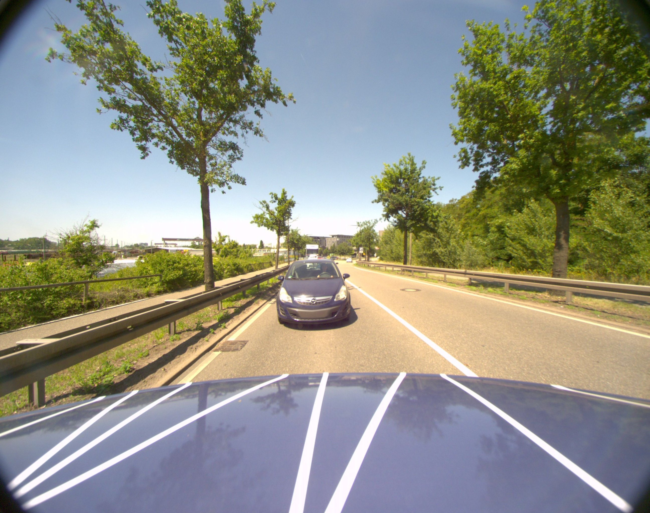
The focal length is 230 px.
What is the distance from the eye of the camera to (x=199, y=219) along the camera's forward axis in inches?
263

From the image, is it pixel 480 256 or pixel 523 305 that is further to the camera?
pixel 480 256

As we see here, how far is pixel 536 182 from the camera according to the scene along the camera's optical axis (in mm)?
6804

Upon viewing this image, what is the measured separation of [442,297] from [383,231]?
3343 cm

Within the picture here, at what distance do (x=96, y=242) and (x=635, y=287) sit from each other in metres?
24.7

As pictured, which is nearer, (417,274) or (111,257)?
(111,257)

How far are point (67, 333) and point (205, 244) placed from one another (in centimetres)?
337

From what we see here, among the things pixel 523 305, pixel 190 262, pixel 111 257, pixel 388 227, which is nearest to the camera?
pixel 523 305

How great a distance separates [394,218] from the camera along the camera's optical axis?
20.3m

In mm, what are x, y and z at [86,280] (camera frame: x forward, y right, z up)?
(6690, -7025, -622)

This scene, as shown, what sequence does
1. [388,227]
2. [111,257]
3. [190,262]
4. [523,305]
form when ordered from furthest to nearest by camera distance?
[388,227] > [111,257] > [190,262] > [523,305]

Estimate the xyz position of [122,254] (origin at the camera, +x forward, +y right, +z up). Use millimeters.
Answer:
(14232, -12706, 309)

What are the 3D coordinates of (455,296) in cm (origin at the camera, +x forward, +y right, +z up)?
(861, 488, -143)

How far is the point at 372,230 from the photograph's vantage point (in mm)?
29850

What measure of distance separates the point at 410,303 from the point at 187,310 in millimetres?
6403

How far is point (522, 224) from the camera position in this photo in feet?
53.4

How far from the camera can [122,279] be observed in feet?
27.1

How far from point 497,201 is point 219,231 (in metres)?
29.6

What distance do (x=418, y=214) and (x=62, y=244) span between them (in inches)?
853

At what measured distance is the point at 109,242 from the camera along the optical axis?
41.4ft

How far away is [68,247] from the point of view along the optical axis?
1164 cm

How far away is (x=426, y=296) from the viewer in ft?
28.9

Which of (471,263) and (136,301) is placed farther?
(471,263)
